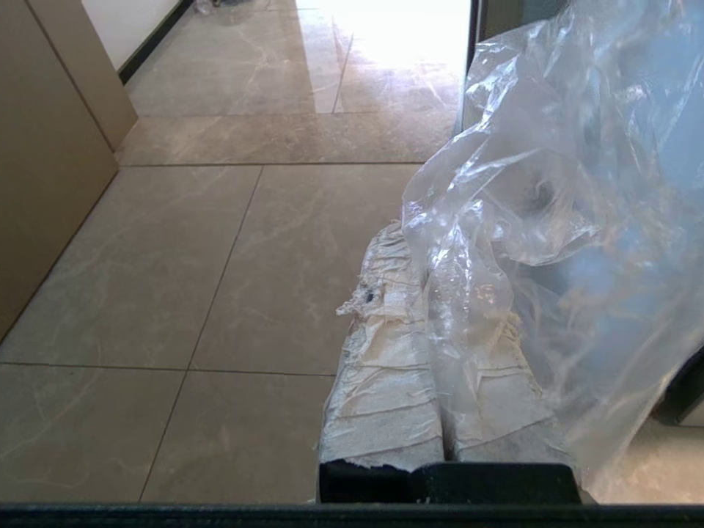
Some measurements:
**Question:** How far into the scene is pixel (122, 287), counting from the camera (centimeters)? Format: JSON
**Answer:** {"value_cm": 102.9}

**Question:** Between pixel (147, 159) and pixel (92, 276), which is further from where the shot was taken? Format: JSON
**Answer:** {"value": "pixel (147, 159)"}

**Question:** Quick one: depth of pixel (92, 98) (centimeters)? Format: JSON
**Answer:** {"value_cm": 125.9}

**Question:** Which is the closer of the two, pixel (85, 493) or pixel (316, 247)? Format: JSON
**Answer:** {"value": "pixel (85, 493)"}

